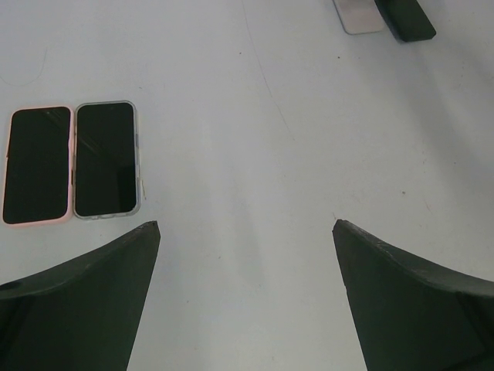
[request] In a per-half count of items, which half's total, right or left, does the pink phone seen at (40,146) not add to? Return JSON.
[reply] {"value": "right"}
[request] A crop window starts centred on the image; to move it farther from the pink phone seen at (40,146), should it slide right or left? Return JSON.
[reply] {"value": "right"}
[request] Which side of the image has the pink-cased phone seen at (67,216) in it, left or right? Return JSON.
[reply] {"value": "left"}
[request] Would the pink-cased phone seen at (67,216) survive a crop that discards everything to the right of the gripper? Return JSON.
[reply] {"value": "yes"}
